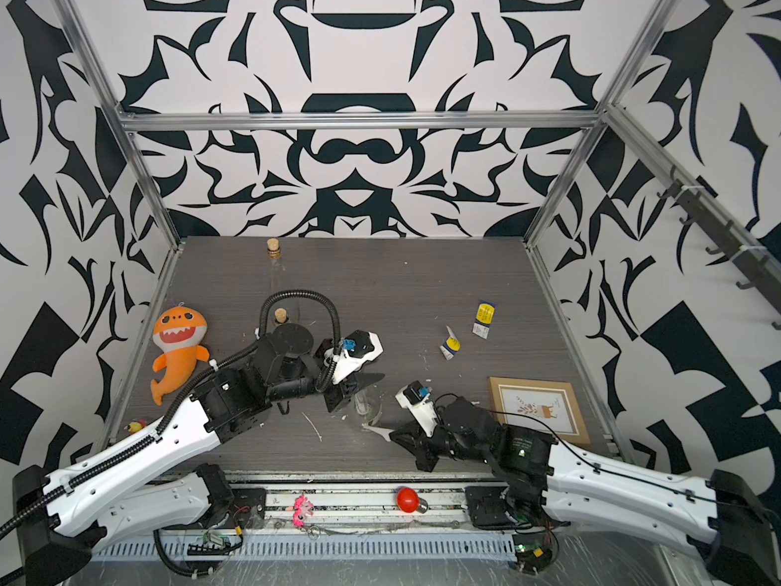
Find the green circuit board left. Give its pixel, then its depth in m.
(214, 543), 0.694 m
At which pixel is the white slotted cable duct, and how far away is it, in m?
(449, 545), 0.722 m
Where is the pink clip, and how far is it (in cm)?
(301, 509), 75.1 cm
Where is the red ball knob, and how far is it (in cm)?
(407, 499), 73.9 cm
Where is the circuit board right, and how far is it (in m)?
(533, 552), 0.717 m
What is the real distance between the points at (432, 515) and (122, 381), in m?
0.807
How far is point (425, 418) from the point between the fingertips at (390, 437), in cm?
10.9
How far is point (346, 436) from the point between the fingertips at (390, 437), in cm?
13.0
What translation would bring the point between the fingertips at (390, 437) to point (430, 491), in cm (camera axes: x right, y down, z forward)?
8.7, 12.5, 2.8
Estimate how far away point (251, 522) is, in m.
0.734
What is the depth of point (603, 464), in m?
0.527
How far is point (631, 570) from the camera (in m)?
0.694
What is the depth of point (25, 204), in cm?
67.8
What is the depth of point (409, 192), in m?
1.140
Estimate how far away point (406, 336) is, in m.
1.011
